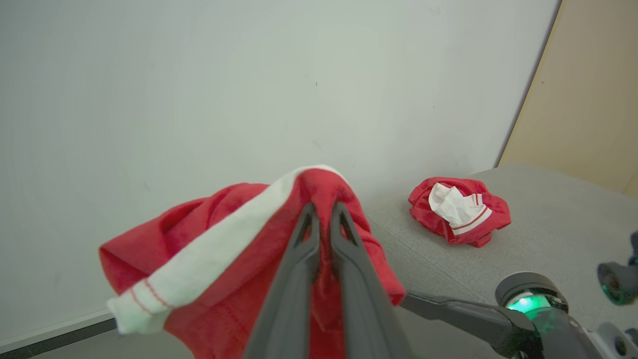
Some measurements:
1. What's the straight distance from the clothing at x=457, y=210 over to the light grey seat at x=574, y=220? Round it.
Roughly 37 centimeters
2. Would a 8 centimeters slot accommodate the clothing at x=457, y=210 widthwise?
No
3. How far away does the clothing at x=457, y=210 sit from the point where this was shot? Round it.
Roughly 47 centimeters
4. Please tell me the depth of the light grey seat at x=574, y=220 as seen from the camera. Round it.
Roughly 56 centimeters
